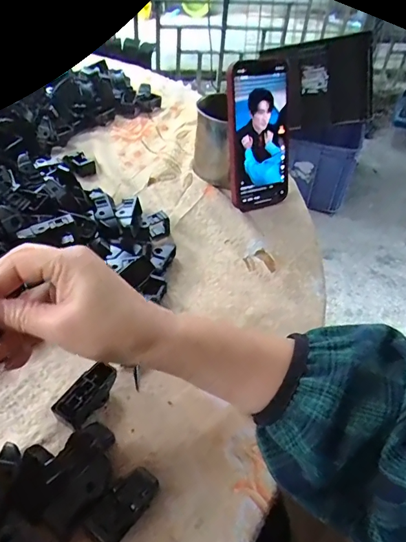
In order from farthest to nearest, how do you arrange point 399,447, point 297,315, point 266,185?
point 266,185, point 297,315, point 399,447

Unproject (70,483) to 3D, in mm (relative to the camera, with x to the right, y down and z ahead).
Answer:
(-81, 129, 258)

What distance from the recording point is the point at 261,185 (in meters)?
0.51

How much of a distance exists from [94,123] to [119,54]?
2041 millimetres

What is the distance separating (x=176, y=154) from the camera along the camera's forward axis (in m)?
0.59

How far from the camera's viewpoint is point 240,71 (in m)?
0.45

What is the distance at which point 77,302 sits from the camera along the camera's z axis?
0.24 metres

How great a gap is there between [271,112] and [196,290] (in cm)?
22.8

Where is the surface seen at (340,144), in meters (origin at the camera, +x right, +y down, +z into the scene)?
(0.612, -0.563, 1.890)

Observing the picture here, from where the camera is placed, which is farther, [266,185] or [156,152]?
[156,152]

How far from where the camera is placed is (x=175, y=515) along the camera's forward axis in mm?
266

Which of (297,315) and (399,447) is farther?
(297,315)

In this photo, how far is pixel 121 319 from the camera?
247 millimetres

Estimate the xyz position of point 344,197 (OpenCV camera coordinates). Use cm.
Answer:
(66.2, -34.2, 197.8)

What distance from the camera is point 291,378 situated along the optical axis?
0.28 m

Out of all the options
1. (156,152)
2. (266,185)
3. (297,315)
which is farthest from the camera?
(156,152)

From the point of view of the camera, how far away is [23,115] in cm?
55.6

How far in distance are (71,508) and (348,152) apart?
186.2 centimetres

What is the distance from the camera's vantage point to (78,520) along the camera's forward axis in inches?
9.67

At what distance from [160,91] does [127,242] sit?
449 mm

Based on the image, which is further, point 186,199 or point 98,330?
point 186,199

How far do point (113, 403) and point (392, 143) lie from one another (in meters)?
2.78

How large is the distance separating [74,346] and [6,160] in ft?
1.11
